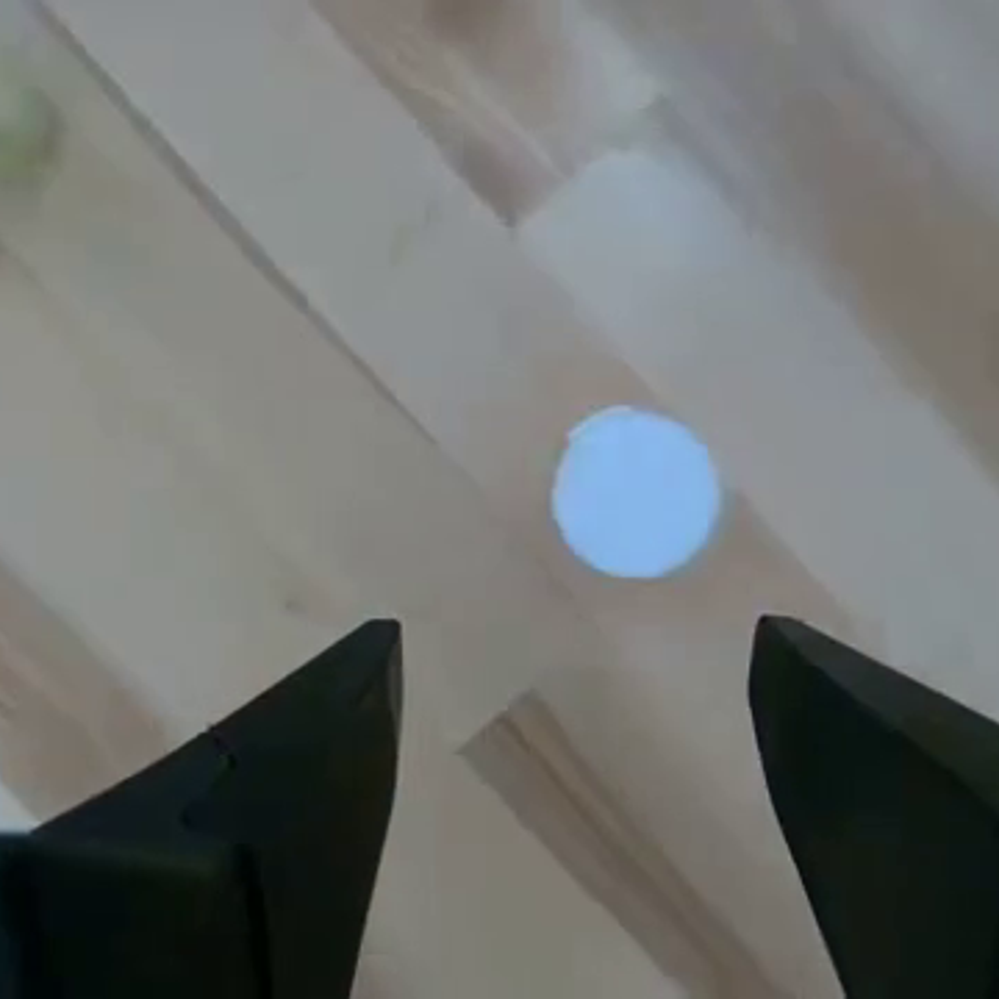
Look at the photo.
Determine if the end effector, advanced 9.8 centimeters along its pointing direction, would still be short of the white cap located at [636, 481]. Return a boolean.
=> False
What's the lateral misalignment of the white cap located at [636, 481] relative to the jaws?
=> 11 millimeters to the right
